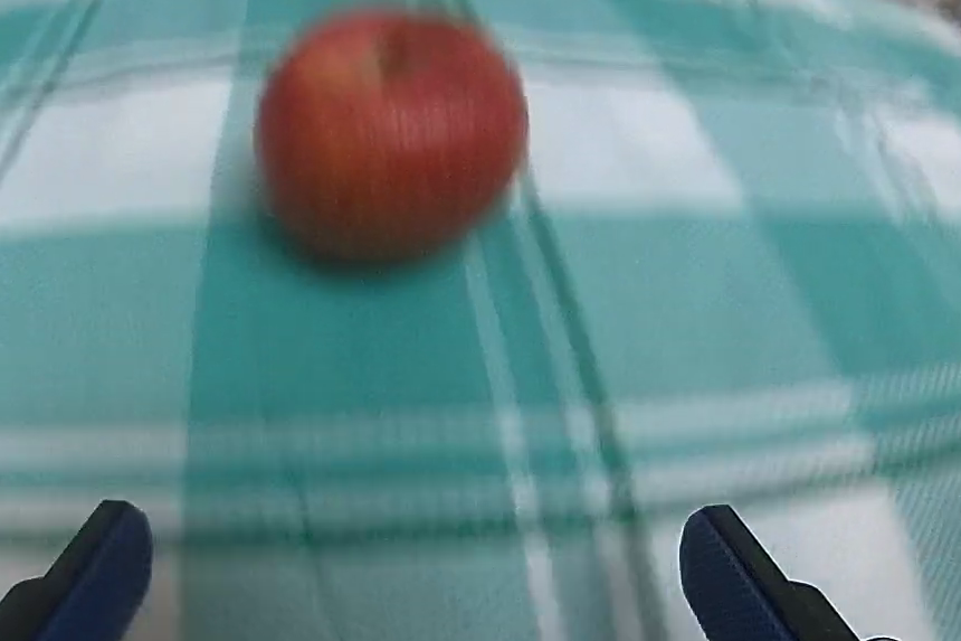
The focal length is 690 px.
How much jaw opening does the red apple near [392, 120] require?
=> approximately 0.064 m
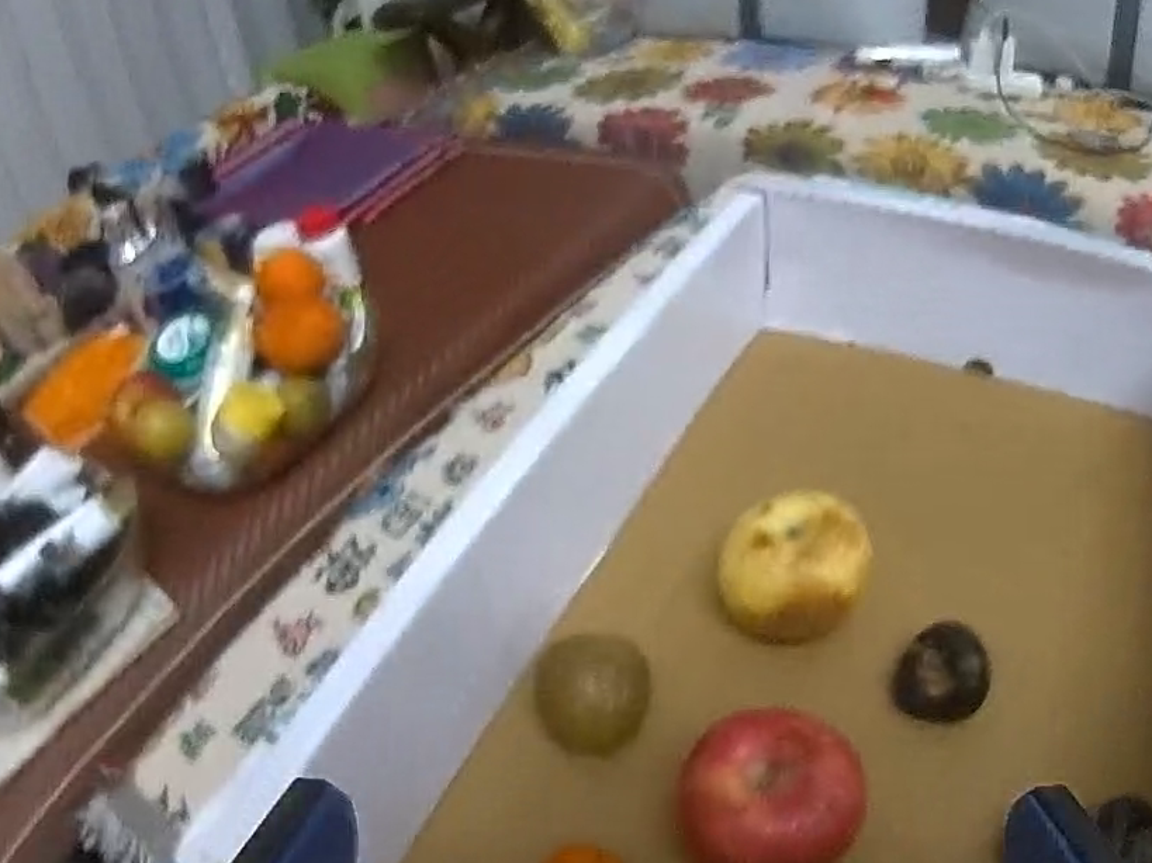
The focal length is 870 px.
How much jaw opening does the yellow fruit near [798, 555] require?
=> approximately 0.064 m
